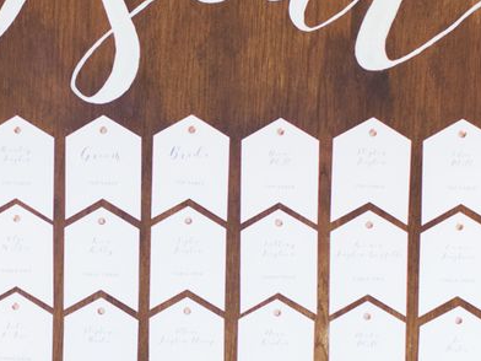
1. What width must the gripper clear to close on the white escort card at column 371, row 171?
2.7 in.
